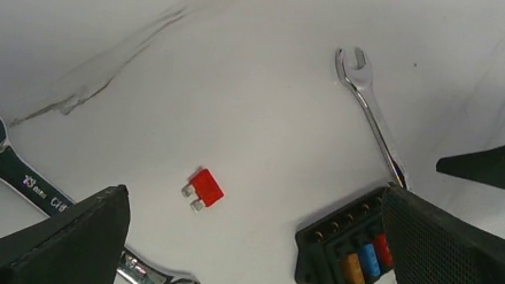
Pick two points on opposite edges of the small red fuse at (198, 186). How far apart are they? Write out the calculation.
True size ≈ 2.0 cm
Edge pixels: (191, 175), (211, 205)
Size in pixels = √((211 - 191)² + (205 - 175)²) = 36 px
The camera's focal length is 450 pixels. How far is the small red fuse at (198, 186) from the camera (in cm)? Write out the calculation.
Depth = focal length · true size / size in pixels = 450 · 2.0 / 36 = 25.0 cm
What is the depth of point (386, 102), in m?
0.364
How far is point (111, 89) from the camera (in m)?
0.234
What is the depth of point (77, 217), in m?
0.112
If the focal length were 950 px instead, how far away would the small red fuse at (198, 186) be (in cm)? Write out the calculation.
Depth = focal length · true size / size in pixels = 950 · 2.0 / 36 = 52.8 cm
